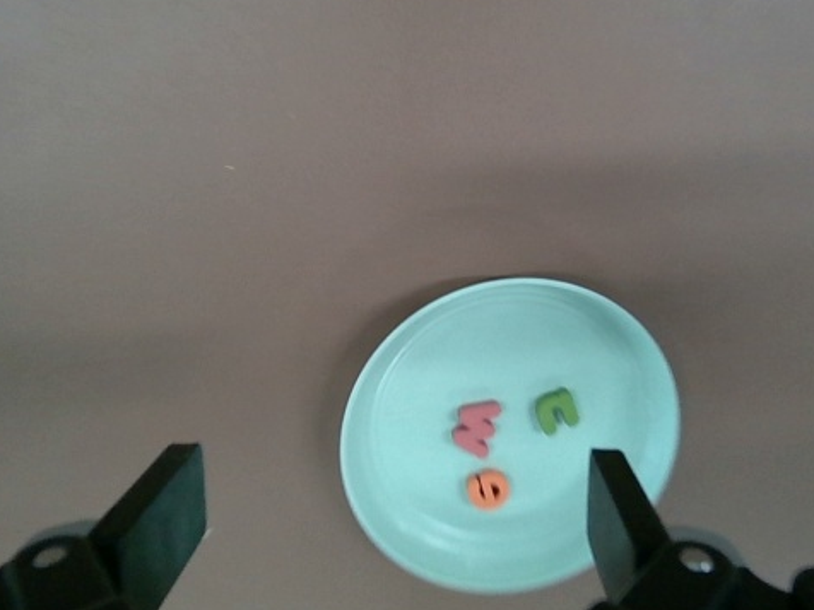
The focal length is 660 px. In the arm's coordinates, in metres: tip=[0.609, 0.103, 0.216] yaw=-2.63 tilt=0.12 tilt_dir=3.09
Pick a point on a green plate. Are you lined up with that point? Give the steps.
Green plate: at (407, 469)
Where the gripper would land: (383, 262)
Offset right in the picture: about 0.009 m
Offset up in the picture: about -0.127 m
Picture right, in the arm's axes = (cos(yaw), sin(yaw)) = (cos(-2.63), sin(-2.63)) = (-0.872, -0.490)
Picture up, in the arm's axes = (-sin(yaw), cos(yaw)) = (0.490, -0.872)
Move = offset right * picture right + offset up * picture up = 0.009 * (-0.872, -0.490) + (-0.127) * (0.490, -0.872) = (-0.070, 0.106) m
Goal = tip + move = (0.609, 0.103) + (-0.070, 0.106) = (0.539, 0.209) m
Distance to move = sqrt((-0.070)^2 + 0.106^2) = 0.127 m
Lined up (within 0.02 m)? 0.127 >= 0.02, so no
